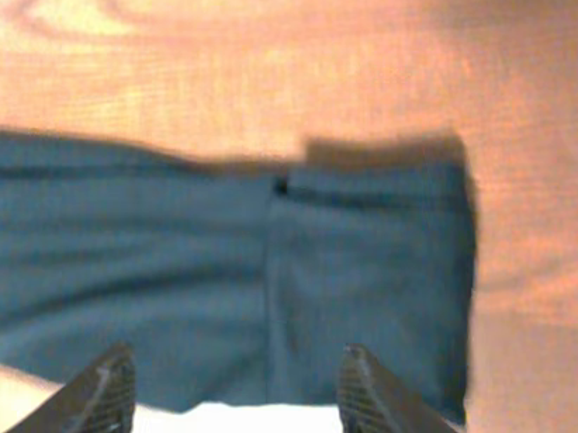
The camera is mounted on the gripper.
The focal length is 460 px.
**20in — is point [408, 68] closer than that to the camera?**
Yes.

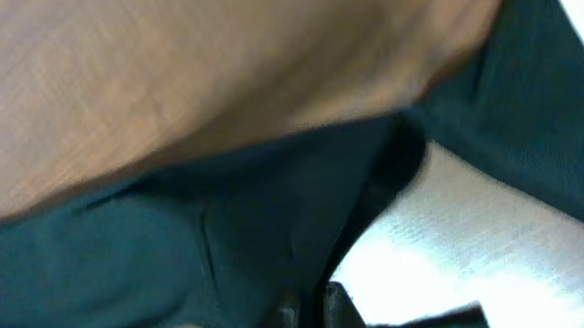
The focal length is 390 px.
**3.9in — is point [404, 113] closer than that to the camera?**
No.

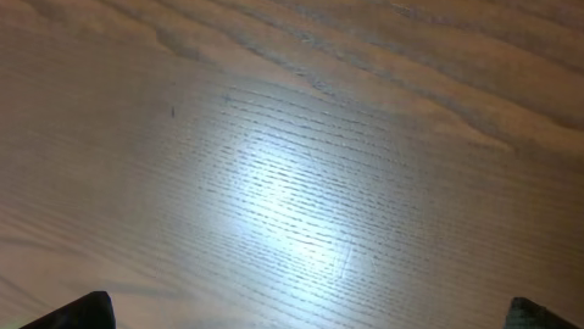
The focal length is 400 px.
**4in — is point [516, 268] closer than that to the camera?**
No.

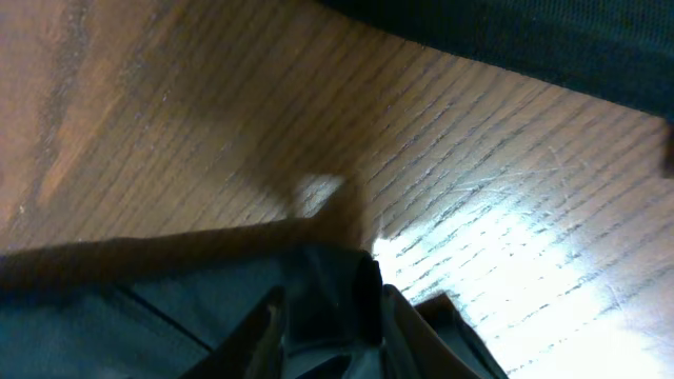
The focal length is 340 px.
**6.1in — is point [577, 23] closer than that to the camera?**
Yes.

